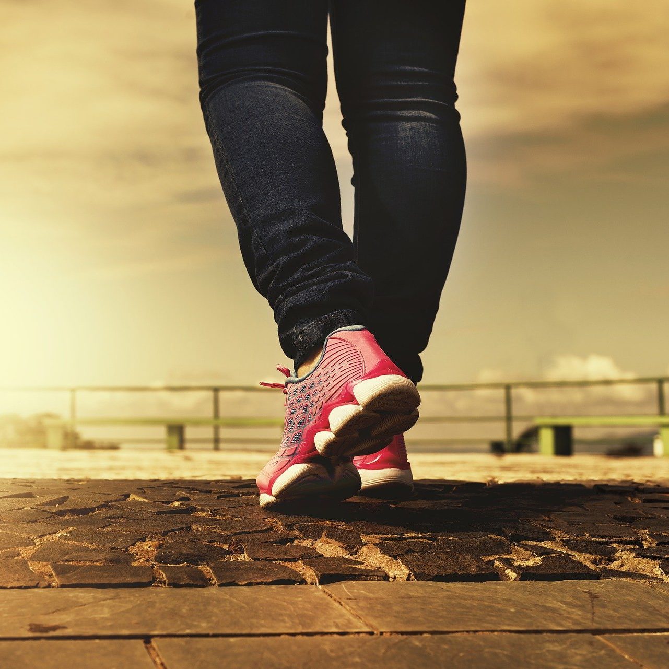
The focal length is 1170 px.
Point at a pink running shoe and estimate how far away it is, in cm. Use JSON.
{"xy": [337, 419], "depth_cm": 131.0}
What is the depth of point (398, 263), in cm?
158.7
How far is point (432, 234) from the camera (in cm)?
159.5
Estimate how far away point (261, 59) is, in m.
1.477
